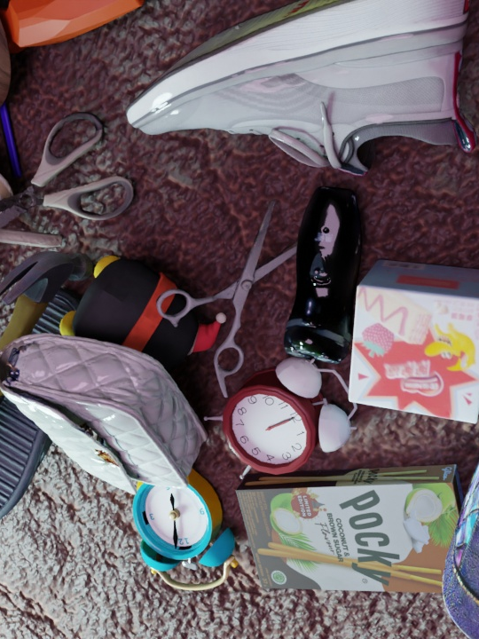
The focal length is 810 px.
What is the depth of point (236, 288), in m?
0.658
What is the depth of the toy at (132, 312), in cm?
70.3
